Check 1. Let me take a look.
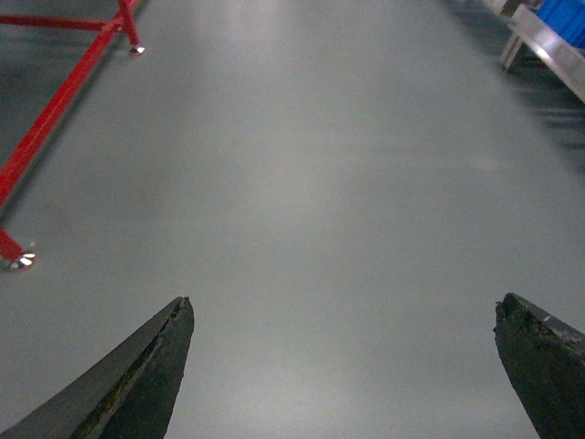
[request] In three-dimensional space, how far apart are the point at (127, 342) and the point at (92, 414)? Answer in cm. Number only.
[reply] 1.9
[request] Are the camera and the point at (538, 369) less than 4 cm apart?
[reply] no
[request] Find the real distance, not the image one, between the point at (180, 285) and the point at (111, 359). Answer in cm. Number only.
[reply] 106.8
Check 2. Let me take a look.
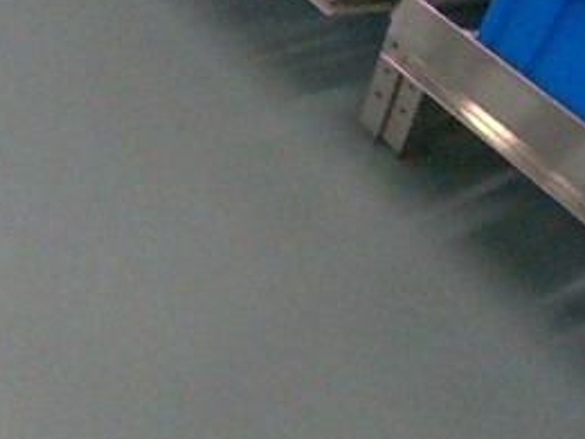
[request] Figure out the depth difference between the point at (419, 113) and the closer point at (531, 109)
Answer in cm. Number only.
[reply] 34.5
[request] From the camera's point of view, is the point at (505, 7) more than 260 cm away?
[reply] no
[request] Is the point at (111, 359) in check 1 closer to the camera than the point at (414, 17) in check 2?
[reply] yes
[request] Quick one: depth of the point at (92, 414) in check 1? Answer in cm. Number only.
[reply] 6.2
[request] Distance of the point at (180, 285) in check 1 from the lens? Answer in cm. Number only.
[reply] 108.5
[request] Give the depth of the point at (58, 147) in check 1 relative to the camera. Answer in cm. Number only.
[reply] 145.0
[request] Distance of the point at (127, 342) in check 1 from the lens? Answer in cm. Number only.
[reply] 8.0
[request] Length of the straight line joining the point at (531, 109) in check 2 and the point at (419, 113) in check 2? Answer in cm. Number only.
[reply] 35.9
